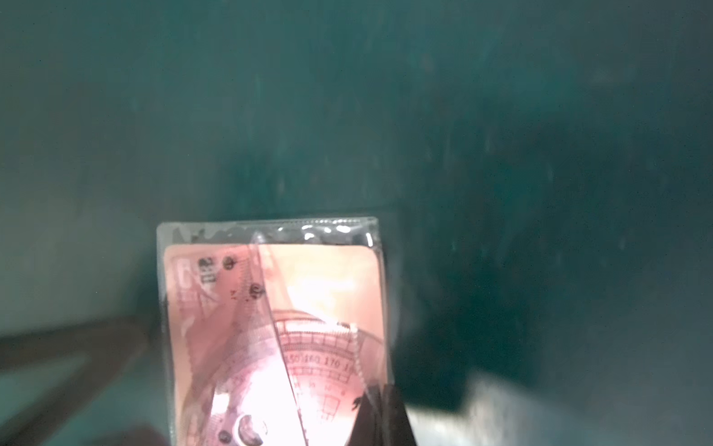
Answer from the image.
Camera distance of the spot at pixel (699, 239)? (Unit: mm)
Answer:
about 75mm
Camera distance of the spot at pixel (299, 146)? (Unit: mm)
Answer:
about 101mm
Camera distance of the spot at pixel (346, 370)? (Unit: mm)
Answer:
about 94mm
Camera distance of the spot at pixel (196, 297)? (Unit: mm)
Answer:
about 106mm
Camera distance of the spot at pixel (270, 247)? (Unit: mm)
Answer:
about 100mm
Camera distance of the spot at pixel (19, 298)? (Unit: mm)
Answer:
about 146mm
